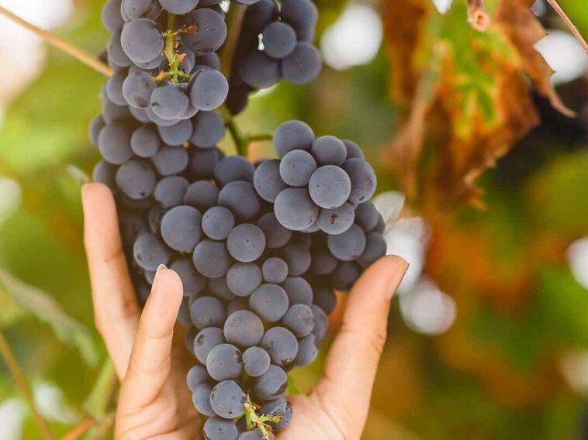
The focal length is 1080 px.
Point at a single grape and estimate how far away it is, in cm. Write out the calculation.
Pixel: (295, 209)
Endpoints: (278, 195), (313, 222)
Apparent size = sqrt((313 - 278)^2 + (222 - 195)^2) = 44 px
Physical size: about 1.4 cm
Depth = focal length * physical size / apparent size = 1080 * 1.4 / 44 = 34.4 cm
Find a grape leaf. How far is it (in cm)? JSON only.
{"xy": [462, 86], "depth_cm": 44.7}
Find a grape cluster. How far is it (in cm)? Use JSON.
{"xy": [230, 201], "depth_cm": 34.8}
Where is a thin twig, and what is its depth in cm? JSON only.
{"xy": [586, 48], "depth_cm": 32.9}
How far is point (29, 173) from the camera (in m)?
0.539
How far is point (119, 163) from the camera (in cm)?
36.2
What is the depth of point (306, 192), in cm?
33.8
